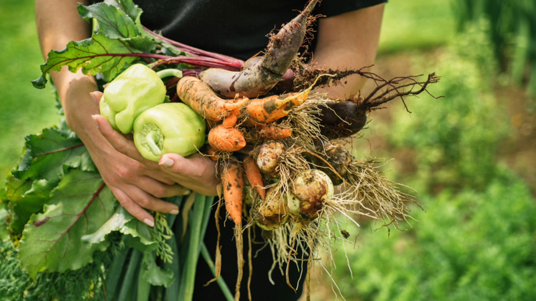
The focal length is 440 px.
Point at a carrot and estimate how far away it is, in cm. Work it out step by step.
Location: (235, 211)
Opposite edges: (230, 160), (239, 299)
Span in the image = √((239 − 230)² + (299 − 160)²) = 139 px
True span ≈ 16.2 cm
Depth = focal length × true span ÷ span in the image = 440 × 16.2 ÷ 139 = 51.3 cm
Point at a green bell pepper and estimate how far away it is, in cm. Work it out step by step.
Location: (132, 95)
Opposite edges: (106, 118), (166, 69)
Span in the image = √((166 − 106)² + (118 − 69)²) = 77 px
True span ≈ 8.6 cm
Depth = focal length × true span ÷ span in the image = 440 × 8.6 ÷ 77 = 49.1 cm
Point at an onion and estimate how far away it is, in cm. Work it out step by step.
Location: (309, 194)
Opposite edges: (297, 218), (322, 171)
Span in the image = √((322 − 297)² + (218 − 171)²) = 53 px
True span ≈ 5.9 cm
Depth = focal length × true span ÷ span in the image = 440 × 5.9 ÷ 53 = 49.0 cm
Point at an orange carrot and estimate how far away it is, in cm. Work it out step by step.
Location: (244, 105)
Opposite edges: (177, 94), (301, 103)
Span in the image = √((301 − 177)² + (103 − 94)²) = 124 px
True span ≈ 14.0 cm
Depth = focal length × true span ÷ span in the image = 440 × 14.0 ÷ 124 = 49.7 cm
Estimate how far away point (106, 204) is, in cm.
58.9
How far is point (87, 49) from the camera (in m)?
0.517
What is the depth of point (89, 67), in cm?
53.8
